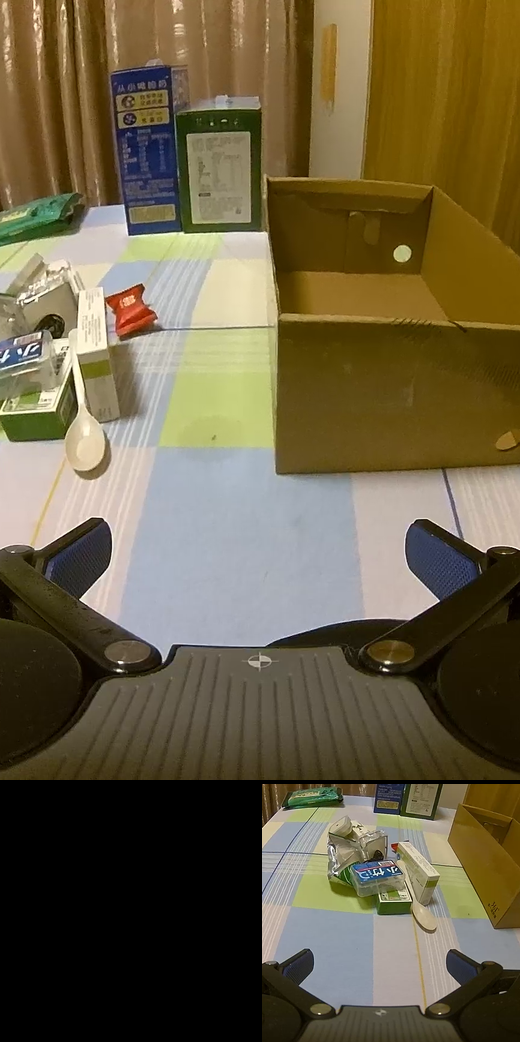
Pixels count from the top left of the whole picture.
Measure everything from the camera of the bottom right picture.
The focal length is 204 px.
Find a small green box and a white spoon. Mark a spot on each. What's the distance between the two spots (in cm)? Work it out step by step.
Small green box: at (393, 902), depth ≈ 32.6 cm
White spoon: at (421, 907), depth ≈ 34.9 cm
Difference across the image ≈ 5.1 cm
Depth difference = 34.9 − 32.6 = 2.3 cm
Distance = √(difference across the image² + depth difference²) = √(5.1² + 2.3²) = 5.6 cm
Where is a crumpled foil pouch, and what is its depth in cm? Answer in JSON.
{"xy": [341, 856], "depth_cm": 39.7}
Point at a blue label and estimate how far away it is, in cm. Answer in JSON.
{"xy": [378, 876], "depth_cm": 31.6}
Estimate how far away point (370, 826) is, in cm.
56.4
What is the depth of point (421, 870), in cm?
33.5
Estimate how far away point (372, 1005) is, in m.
0.233
